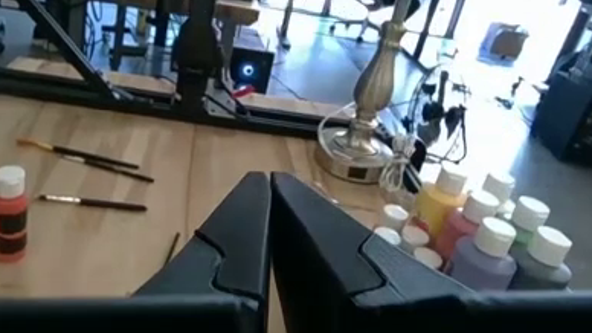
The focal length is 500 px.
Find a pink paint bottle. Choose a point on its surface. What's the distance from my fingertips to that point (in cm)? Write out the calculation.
Where the fingertips would meet: at (278, 197), depth ≈ 10.9 cm
Pink paint bottle: at (466, 220), depth ≈ 46.6 cm
Ahead = object depth - fingertip depth = 46.6 - 10.9 = 35.7 cm
Right of the fingertips ≈ 21.2 cm
Down from the fingertips ≈ 8.3 cm
Total distance = √(ahead² + right² + down²) = √(35.7² + 21.2² + 8.3²) = 42.3 cm
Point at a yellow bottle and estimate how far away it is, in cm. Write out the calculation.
Pixel: (441, 197)
Edge pixels: (418, 225), (461, 173)
Apparent size = √((461 - 418)² + (225 - 173)²) = 67 px
Physical size ≈ 6.9 cm
Depth = focal length × physical size / apparent size = 500 × 6.9 / 67 = 51.5 cm
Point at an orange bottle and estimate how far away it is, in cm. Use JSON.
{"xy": [11, 202], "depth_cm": 47.6}
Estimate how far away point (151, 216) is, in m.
0.616
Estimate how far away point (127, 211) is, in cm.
61.6
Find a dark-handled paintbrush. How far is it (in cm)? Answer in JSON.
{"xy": [89, 202], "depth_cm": 61.6}
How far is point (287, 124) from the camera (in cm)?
90.2
